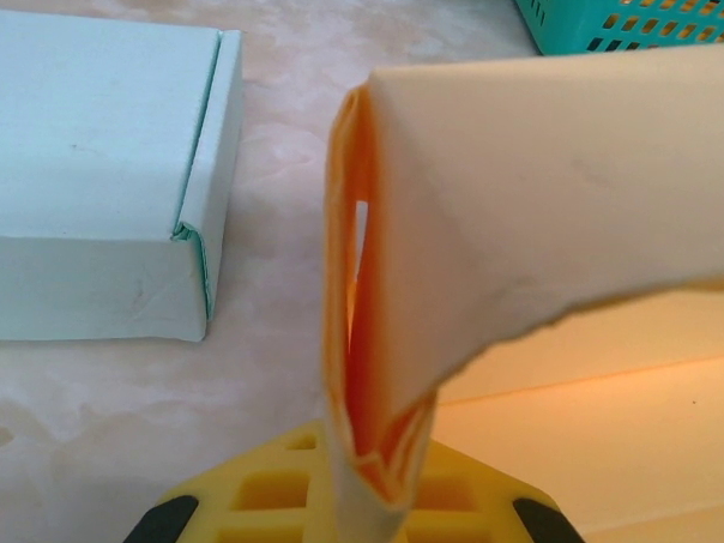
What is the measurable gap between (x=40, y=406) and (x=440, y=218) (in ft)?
0.403

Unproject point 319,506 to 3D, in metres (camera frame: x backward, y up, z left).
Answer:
(-0.061, -0.031, 0.006)

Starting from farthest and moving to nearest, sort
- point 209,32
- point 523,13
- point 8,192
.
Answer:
1. point 523,13
2. point 209,32
3. point 8,192

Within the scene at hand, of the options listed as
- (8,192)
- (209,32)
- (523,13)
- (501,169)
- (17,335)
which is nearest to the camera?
(501,169)

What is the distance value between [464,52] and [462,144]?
0.231 meters

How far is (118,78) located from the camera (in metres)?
0.143

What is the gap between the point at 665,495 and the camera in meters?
0.130

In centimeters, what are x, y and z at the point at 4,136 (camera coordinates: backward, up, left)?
(-12.2, 3.6, 9.5)

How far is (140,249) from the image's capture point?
4.38 inches

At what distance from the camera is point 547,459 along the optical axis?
0.433 feet

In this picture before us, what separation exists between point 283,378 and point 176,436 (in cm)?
3.3

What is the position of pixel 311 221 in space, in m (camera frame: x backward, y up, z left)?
(-0.176, 0.019, 0.019)

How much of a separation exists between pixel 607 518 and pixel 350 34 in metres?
0.251

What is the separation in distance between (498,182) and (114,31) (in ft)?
0.513

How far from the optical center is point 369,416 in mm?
67

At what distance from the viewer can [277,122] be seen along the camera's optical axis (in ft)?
0.681

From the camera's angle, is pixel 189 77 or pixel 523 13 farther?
pixel 523 13

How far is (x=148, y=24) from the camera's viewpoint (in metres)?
0.163

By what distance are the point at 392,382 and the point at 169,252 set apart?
74 millimetres

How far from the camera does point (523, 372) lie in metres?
0.137

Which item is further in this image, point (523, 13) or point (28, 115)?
point (523, 13)

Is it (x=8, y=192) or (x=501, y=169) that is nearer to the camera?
(x=501, y=169)

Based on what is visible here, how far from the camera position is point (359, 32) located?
0.868 ft
